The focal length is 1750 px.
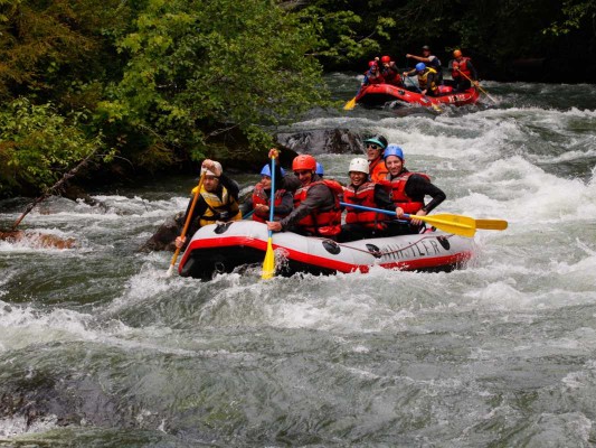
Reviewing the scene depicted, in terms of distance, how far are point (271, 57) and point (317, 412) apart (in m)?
16.7

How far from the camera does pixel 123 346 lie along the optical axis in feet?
39.4

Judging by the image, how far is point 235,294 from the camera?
1478 cm

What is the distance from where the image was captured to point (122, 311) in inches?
570

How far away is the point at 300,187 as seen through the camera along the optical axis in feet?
56.1

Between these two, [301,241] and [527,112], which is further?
[527,112]

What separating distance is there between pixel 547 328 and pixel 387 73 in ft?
84.7

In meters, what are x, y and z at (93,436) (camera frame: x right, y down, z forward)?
(-1.10, 1.14, 9.38)

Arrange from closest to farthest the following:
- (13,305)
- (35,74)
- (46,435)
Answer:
(46,435), (13,305), (35,74)

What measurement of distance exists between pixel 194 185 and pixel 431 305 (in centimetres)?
1139

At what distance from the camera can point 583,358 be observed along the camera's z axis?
11.4 m

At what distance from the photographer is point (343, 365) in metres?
11.3

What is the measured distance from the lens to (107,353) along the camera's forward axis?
38.1 feet

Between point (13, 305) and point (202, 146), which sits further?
point (202, 146)

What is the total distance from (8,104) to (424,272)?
24.8 feet

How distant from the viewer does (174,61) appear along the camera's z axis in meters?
24.6

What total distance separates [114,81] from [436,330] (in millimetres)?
13662

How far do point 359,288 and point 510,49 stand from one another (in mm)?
31413

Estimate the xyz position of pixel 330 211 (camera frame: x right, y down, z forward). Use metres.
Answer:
(0.31, -0.12, 16.59)

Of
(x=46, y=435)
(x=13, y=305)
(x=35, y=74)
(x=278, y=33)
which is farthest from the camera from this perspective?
(x=278, y=33)

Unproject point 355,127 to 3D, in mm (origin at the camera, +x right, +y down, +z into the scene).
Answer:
(1091, -1850, 33408)

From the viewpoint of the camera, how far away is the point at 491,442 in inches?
364

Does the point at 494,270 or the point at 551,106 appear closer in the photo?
the point at 494,270
